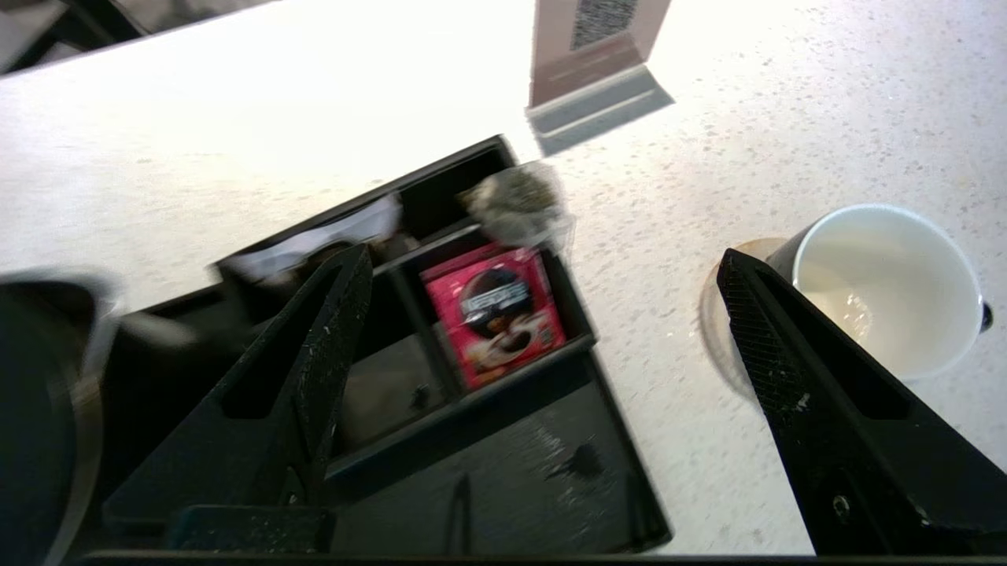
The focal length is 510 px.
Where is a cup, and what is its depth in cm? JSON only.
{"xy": [872, 262], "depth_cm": 27.5}
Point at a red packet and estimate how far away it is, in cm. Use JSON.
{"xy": [491, 297], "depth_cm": 28.9}
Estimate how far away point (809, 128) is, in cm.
37.5
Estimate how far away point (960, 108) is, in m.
0.38
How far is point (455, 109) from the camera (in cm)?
37.1
